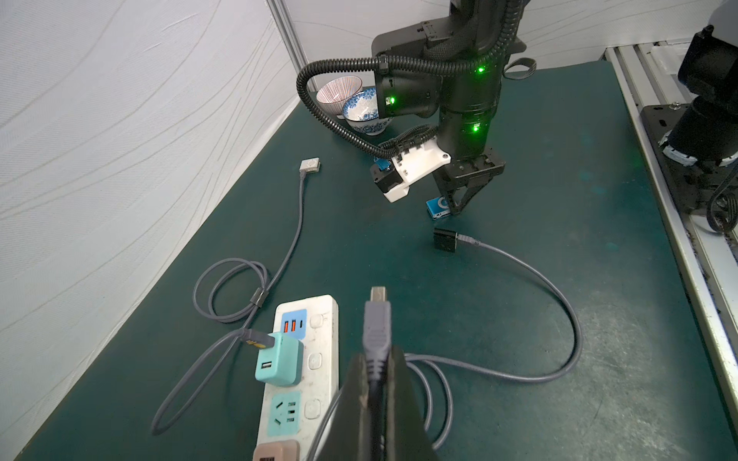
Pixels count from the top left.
[request] How wide does the hand have to open to take the teal charger located at column 280, row 359 (centimeters)?
[reply] Around 4.6 centimeters
[request] Camera-wise, the pink striped bowl located at column 344, row 87 or the white power strip located at column 306, row 317, which is closer?
[reply] The white power strip
